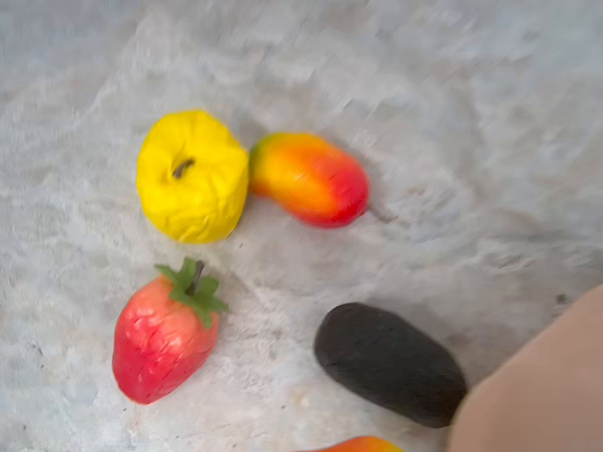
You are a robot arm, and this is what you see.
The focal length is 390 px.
the surface at [196, 91] z distance from camera (inches):
12
the surface at [76, 261] distance from viewpoint (inches):
10
viewer distance to the surface at [514, 220] (inches):
11
which farther the surface at [217, 437] vs the surface at [485, 197]:
surface at [485, 197]
which farther the surface at [380, 350] vs the surface at [584, 288]:
surface at [584, 288]
